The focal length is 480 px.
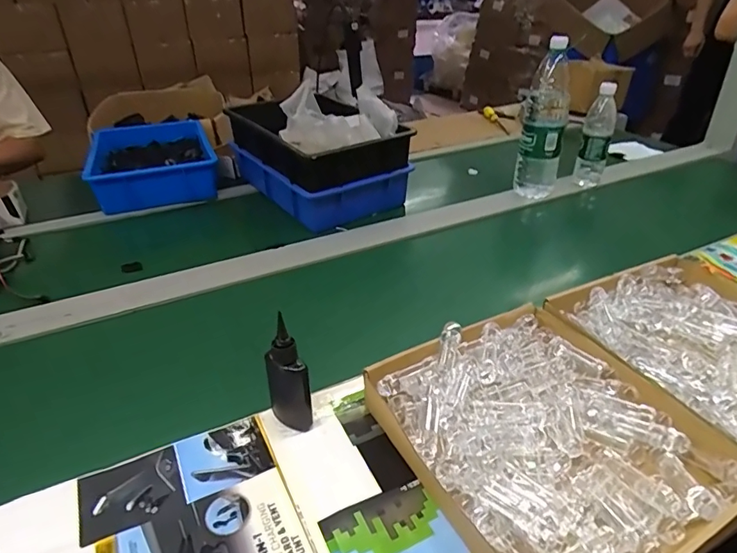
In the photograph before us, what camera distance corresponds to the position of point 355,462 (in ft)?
1.657

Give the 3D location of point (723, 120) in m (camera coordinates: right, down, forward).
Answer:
(0.985, -0.433, 1.338)

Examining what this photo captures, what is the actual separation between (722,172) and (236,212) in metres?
1.381

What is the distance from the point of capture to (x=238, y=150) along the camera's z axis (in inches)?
44.72

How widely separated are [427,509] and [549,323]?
0.300 meters

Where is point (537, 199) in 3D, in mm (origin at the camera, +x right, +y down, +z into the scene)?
(379, -172, 1082)

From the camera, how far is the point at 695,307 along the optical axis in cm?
66.5

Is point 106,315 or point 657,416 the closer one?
point 657,416

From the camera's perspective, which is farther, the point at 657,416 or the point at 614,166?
the point at 614,166

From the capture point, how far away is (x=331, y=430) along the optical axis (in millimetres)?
533

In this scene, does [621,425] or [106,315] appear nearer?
[621,425]

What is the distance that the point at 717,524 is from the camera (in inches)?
15.72

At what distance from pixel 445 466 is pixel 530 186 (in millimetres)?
804

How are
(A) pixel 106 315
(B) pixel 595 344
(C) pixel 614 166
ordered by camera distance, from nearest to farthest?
(B) pixel 595 344 < (A) pixel 106 315 < (C) pixel 614 166

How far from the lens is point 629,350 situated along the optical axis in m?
0.575

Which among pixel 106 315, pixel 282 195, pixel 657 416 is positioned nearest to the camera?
pixel 657 416

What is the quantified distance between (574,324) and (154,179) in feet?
2.842

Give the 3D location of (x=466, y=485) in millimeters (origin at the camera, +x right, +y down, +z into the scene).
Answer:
(89, 188, 435)

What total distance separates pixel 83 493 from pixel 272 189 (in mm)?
684

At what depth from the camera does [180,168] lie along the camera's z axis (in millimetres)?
1027

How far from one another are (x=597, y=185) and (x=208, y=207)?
908mm

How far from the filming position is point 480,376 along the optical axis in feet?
1.797

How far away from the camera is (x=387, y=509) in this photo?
0.463 meters
